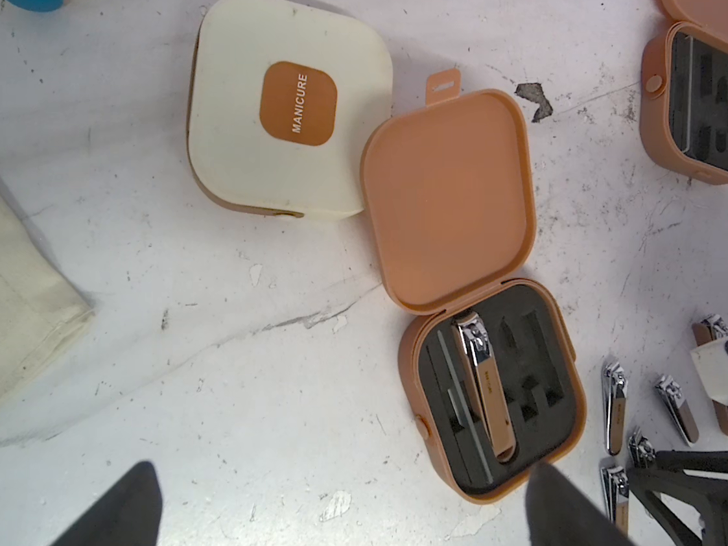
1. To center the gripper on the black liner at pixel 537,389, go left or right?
Right.
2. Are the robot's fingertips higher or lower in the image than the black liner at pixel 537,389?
Lower.
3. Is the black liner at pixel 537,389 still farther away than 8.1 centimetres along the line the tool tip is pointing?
Yes.
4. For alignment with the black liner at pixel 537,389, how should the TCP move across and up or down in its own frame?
Right 11.8 centimetres, down 11.5 centimetres.
